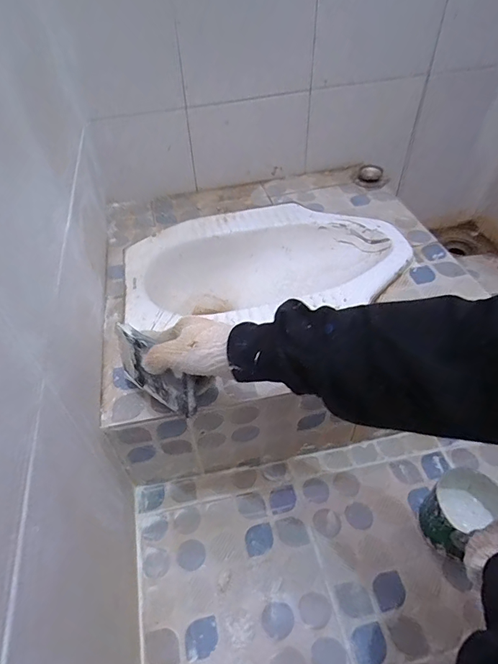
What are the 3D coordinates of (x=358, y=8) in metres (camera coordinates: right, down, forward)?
(0.279, -0.831, 1.100)

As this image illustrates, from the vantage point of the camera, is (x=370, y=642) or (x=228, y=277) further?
(x=228, y=277)

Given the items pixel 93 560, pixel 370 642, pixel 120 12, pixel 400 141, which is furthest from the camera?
pixel 400 141

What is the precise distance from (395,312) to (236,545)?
424mm

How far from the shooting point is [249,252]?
0.811 m

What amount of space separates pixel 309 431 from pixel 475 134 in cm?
83.0

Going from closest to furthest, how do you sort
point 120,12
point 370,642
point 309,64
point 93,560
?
point 93,560 → point 370,642 → point 120,12 → point 309,64

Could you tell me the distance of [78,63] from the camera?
70.5 centimetres

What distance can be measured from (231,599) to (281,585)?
7.0cm

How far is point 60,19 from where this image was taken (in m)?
0.661

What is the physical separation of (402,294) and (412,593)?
421 mm

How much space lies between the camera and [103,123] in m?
0.773

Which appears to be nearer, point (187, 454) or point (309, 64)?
point (187, 454)

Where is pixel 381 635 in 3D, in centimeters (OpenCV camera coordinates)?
(16.6, 38.2, 51.3)

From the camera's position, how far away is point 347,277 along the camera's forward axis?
2.538 ft

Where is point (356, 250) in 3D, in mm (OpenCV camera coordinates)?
(198, -150, 775)

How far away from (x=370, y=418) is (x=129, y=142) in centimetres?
71.1

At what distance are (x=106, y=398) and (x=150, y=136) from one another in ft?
1.804

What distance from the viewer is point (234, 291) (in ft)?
2.699

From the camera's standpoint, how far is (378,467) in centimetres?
67.4

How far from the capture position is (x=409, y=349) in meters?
0.329

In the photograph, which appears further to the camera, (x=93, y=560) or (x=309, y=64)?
(x=309, y=64)

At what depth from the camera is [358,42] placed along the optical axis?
4.068ft
